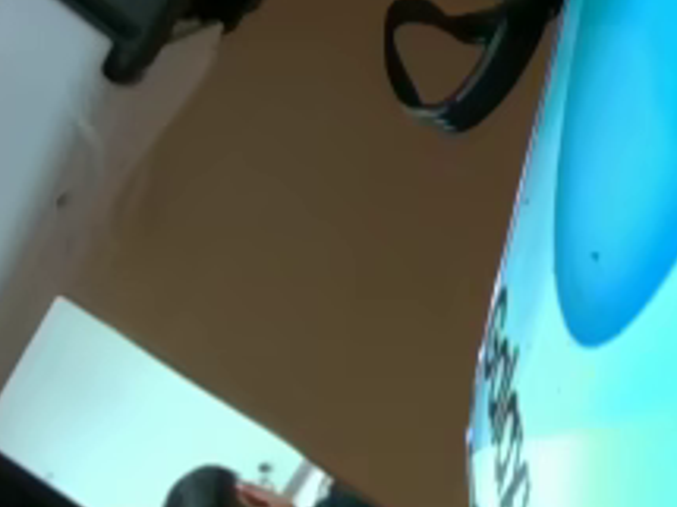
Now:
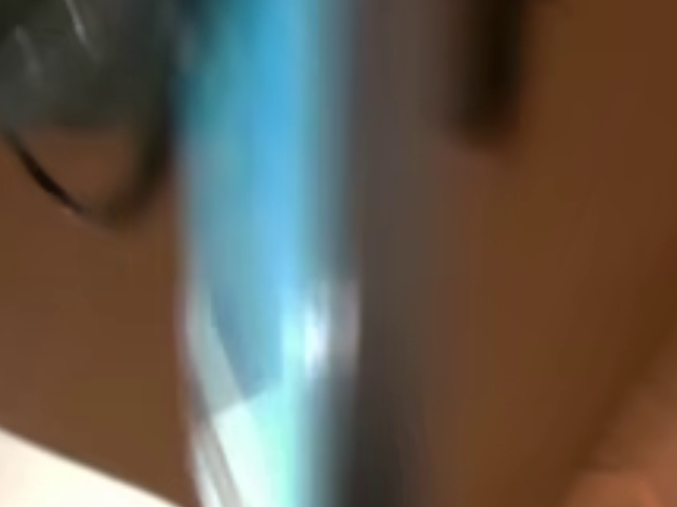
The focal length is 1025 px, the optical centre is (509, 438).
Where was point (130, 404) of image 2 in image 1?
[272, 344]
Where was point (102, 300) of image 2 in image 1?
[261, 239]
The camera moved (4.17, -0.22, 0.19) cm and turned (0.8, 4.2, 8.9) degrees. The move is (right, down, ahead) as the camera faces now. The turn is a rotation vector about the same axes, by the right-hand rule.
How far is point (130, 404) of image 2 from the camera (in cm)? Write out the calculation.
Match in image 1: (272, 344)
Lens distortion: small
With the camera's turn undone = (272, 344) rotated by (-0.8, -4.2, -8.9) degrees = (181, 401)
Parallax in x = 181 − 130 = 51 px
Pixels from centre = 181 − 509 = -328 px
Depth = (focal length × move right − pixels from centre × move ahead) ÷ parallax = (1025 × 4.17 − (-328) × 0.19) ÷ 51 = (4274.25 − (-62.32)) ÷ 51 = 4336.57 ÷ 51 = 85.0 cm
